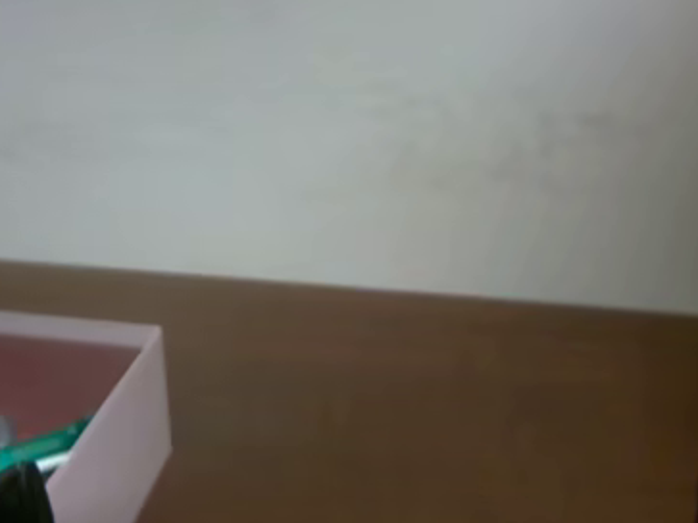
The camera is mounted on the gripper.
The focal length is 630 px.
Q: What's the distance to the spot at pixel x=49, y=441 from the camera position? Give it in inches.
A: That's 14.8 inches.
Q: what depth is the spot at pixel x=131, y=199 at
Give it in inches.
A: 25.0 inches.
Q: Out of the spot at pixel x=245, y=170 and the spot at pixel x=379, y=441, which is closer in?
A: That's the spot at pixel x=379, y=441.
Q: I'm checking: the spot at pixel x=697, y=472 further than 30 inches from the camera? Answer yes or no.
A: No
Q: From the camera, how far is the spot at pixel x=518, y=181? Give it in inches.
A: I'd estimate 23.7 inches.
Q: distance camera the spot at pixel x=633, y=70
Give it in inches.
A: Around 21.8 inches.
